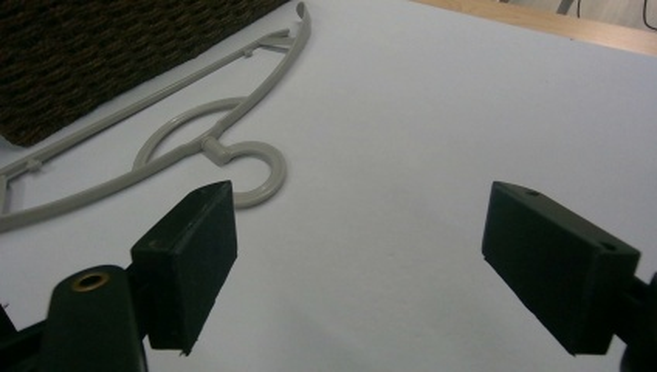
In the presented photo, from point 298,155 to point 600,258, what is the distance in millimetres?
228

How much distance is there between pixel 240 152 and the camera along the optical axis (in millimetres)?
279

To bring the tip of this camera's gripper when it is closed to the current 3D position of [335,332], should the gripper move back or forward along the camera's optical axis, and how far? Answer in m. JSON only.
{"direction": "forward", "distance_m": 0.075}

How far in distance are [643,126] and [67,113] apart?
508 mm

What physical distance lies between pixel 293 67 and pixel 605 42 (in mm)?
360

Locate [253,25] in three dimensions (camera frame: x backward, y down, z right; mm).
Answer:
(-419, -202, -92)

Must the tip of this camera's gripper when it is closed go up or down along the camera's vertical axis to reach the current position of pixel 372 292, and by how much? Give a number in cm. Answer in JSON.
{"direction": "down", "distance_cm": 5.5}

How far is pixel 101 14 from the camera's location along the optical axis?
29.8cm

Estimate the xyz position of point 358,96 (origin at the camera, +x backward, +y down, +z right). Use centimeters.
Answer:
(-32.0, -8.6, 3.0)

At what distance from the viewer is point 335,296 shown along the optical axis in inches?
7.88

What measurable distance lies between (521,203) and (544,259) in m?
0.015

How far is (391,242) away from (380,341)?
62mm

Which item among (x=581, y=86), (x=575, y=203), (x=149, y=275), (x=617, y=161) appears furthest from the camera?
(x=581, y=86)

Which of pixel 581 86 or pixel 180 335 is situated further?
pixel 581 86

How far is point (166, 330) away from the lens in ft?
0.231

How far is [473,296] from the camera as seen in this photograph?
196mm

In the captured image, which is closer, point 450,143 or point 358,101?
point 450,143

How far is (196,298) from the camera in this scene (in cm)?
7.5

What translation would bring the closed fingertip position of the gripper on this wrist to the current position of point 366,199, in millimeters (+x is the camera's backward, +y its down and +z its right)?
(-132, 1, 19)

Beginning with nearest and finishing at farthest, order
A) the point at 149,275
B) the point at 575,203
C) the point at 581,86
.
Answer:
1. the point at 149,275
2. the point at 575,203
3. the point at 581,86

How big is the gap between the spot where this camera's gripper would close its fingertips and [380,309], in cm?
10.5

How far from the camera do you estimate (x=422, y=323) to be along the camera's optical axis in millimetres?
188

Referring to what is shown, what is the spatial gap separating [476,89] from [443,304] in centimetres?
21.6

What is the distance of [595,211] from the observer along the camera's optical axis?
22.9 cm

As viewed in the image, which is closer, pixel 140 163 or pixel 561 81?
pixel 140 163

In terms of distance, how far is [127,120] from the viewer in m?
0.320

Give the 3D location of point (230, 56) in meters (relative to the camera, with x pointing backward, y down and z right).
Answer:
(-0.369, -0.144, -0.107)
